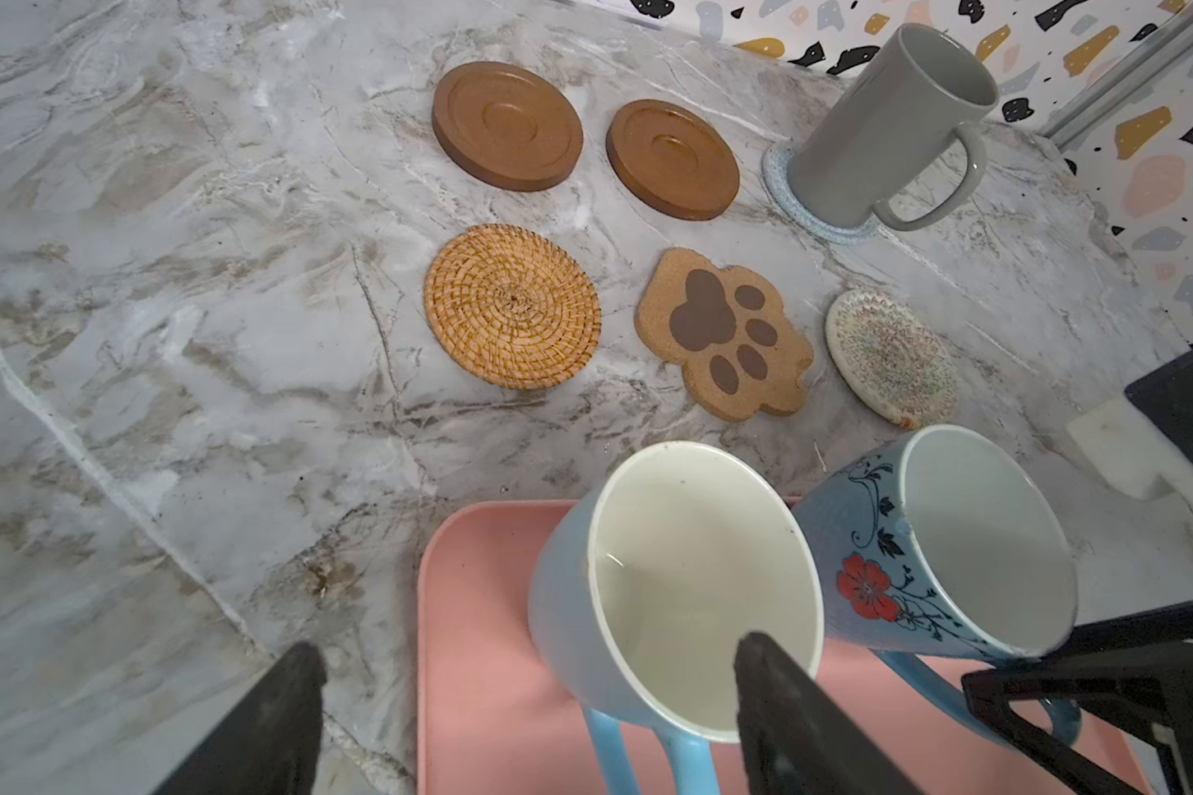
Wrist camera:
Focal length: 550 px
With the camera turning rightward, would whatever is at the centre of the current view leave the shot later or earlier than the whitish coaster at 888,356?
earlier
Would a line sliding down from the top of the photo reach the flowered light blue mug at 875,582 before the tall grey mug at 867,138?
no
